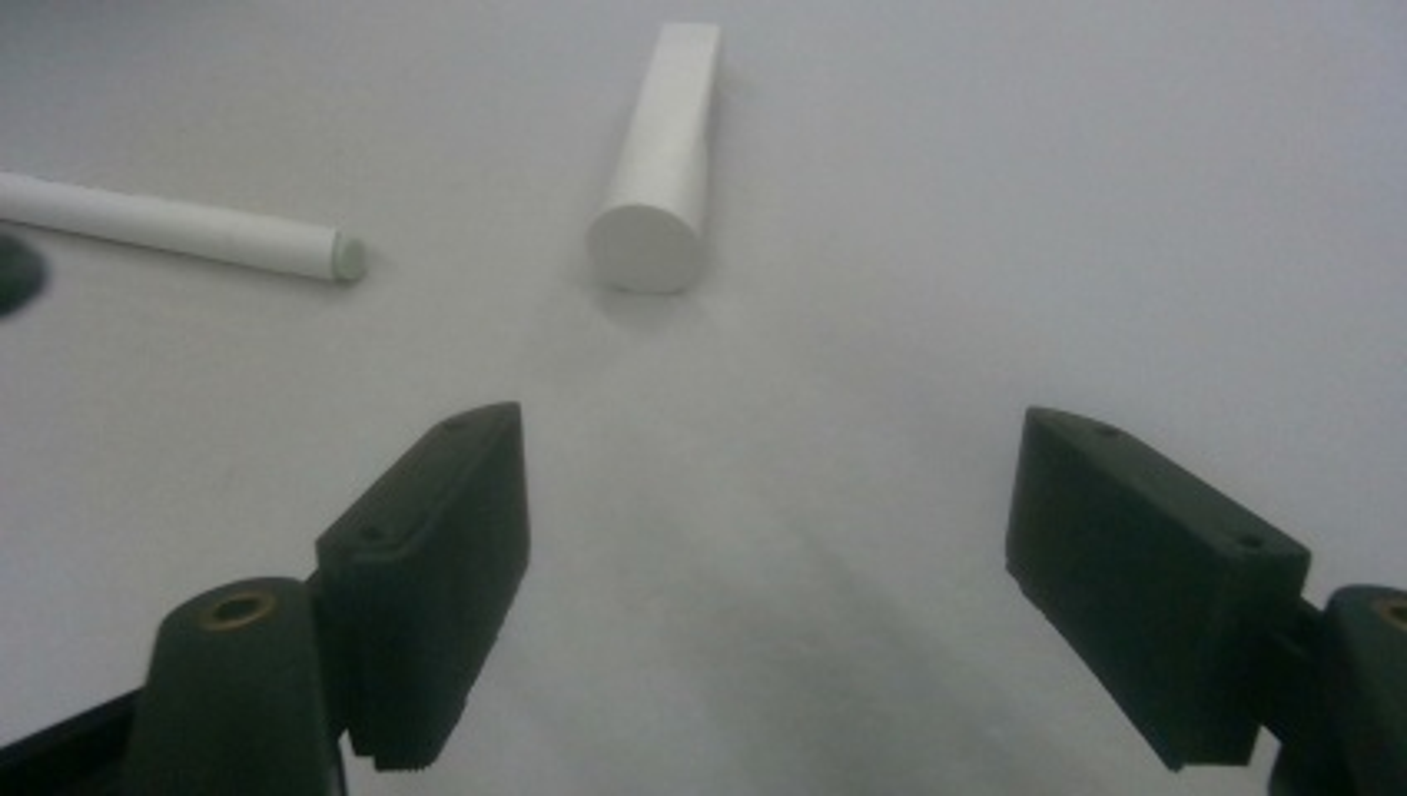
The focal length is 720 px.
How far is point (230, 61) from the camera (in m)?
0.230
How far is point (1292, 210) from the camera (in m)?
0.193
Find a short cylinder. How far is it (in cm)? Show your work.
Pixel: (665, 164)
Endpoints: (619, 153), (708, 161)
Span in pixels = √((708 - 619)² + (161 - 153)²) = 89 px
Real span ≈ 2.2 cm
Depth = focal length × real span / span in pixels = 720 × 2.2 / 89 = 17.8 cm
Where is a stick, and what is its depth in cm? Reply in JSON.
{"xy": [164, 227], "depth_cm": 17.9}
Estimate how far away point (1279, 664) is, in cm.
6.5
